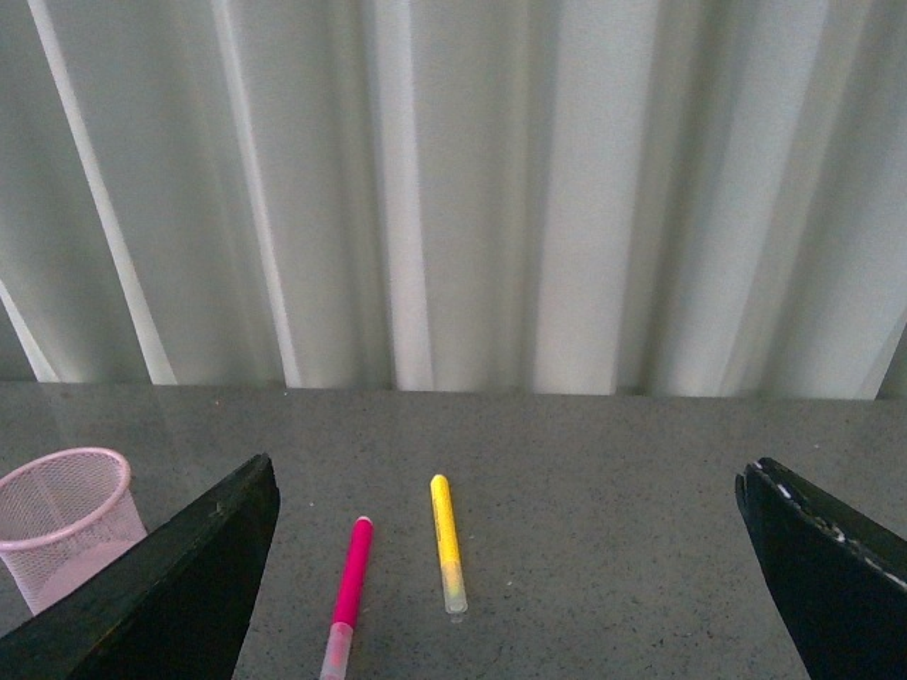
> Suppose the cup gets flicked horizontally so it leaves the picture as soon as possible. Does it go right or left?
Left
> To turn away from the cup, should the wrist camera pan left or right?
Right
